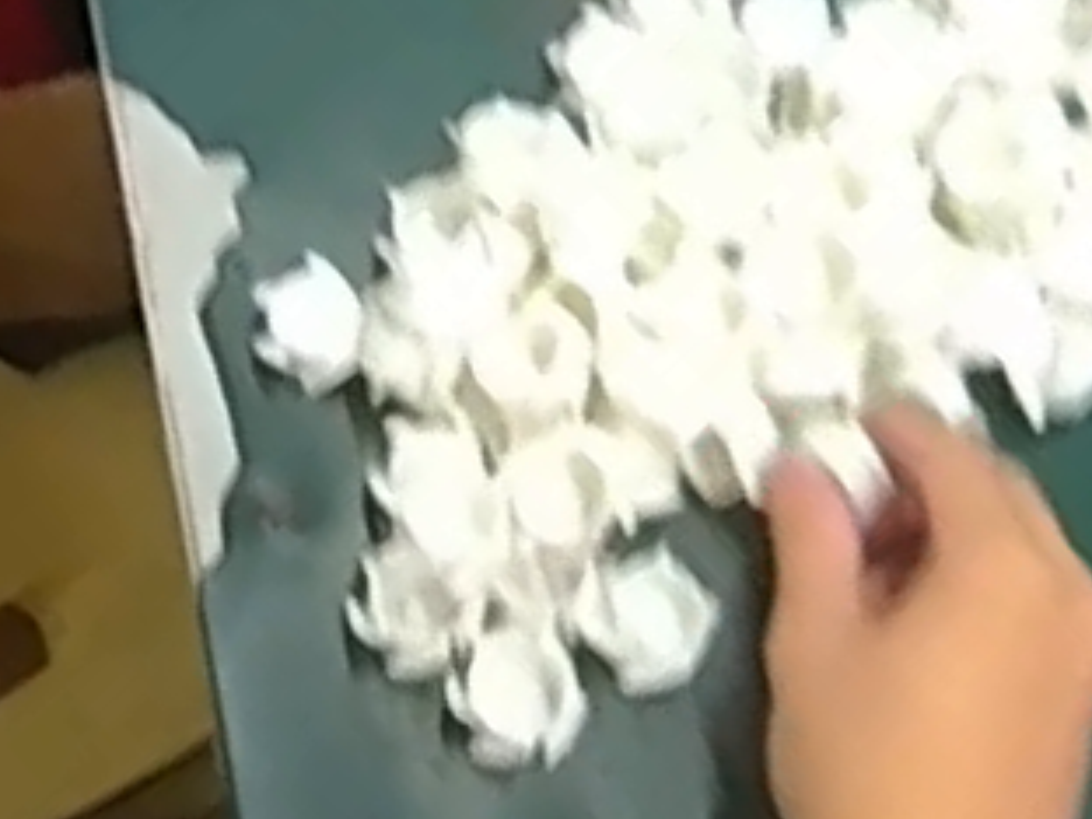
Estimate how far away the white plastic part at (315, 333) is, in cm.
55.2
